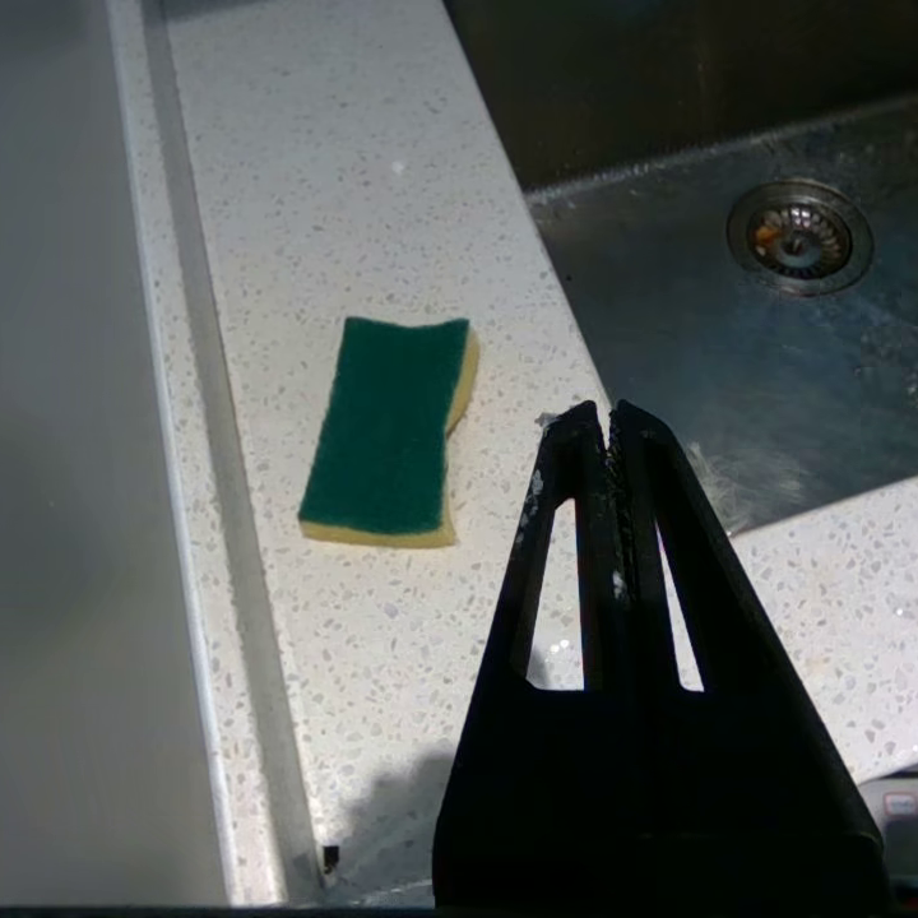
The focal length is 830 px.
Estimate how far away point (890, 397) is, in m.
0.599
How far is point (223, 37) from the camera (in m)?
0.511
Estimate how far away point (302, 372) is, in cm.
39.1
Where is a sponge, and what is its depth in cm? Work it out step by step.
Location: (388, 427)
Opposite edges: (324, 420), (449, 437)
Size in pixels = √((449 - 324)² + (437 - 420)²) = 126 px
Real size ≈ 5.9 cm
Depth = focal length × real size / size in pixels = 830 × 5.9 / 126 = 38.9 cm
